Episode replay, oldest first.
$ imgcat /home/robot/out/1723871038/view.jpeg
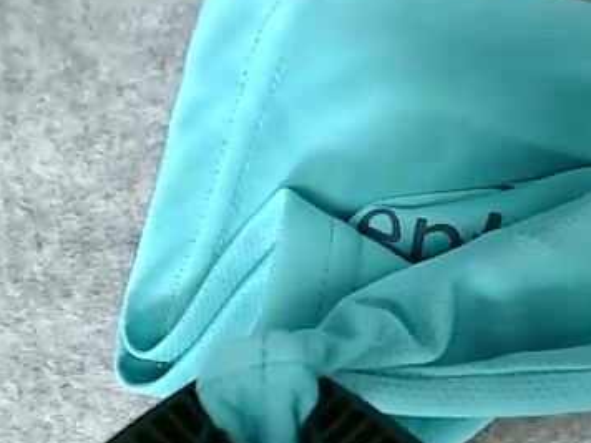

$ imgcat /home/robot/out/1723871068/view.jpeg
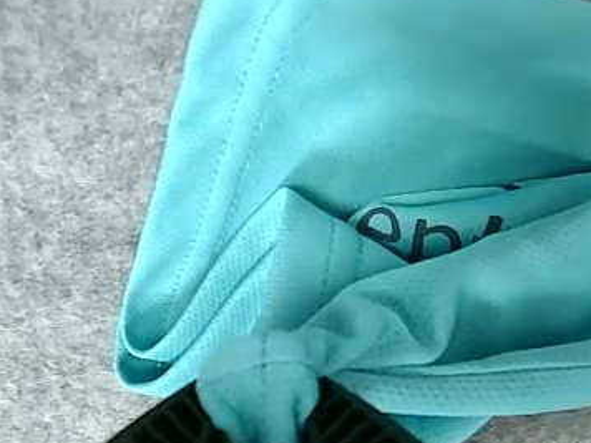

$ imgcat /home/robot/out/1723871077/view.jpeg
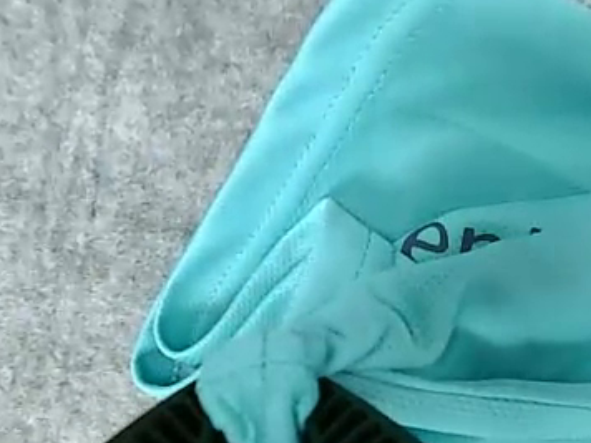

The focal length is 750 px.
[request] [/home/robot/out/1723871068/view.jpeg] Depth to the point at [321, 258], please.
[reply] About 6.6 inches
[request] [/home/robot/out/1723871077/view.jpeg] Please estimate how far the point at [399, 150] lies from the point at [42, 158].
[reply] About 3.2 inches
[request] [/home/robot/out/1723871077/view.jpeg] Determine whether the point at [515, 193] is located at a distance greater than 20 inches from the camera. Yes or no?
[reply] No
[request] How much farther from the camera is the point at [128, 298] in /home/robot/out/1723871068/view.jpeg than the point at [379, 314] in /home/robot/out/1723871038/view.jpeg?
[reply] 1.4 inches
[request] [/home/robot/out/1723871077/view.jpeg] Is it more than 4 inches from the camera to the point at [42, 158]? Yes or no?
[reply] Yes
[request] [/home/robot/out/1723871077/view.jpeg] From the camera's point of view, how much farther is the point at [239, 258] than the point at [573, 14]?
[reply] About 1.2 inches
